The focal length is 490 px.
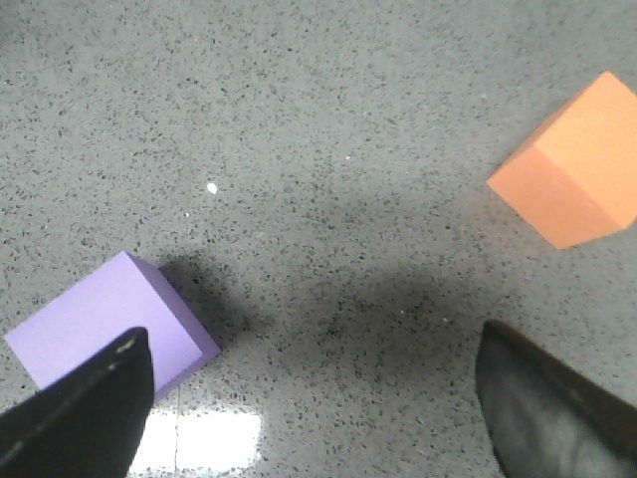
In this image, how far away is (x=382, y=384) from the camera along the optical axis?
274 millimetres

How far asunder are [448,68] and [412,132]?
5.2 centimetres

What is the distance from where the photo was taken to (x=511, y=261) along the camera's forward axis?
29.3 centimetres

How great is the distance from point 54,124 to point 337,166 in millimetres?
170

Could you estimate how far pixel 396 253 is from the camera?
0.290 metres

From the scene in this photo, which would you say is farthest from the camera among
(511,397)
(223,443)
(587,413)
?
(223,443)

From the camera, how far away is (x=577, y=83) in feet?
1.055

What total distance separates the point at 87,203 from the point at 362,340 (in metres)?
0.177

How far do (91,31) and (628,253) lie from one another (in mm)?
356

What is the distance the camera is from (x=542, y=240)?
297 mm

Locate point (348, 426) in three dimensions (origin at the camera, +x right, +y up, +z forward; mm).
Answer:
(18, -108, 268)

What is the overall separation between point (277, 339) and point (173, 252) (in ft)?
0.253

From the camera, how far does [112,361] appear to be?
95 mm

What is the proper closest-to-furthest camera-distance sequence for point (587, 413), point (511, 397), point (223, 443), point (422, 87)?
point (587, 413), point (511, 397), point (223, 443), point (422, 87)

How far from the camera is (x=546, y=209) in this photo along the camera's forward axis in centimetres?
27.4

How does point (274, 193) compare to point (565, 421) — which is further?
point (274, 193)

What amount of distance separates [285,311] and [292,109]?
124mm

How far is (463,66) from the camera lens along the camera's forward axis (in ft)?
1.047

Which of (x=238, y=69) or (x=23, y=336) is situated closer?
(x=23, y=336)

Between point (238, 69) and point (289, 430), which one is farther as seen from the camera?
point (238, 69)

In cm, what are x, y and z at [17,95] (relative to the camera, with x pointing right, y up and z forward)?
(-17.8, 7.9, 29.6)

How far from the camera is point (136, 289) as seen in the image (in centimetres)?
21.7

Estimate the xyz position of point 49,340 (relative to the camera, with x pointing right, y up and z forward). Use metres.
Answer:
(-0.113, -0.048, 0.211)
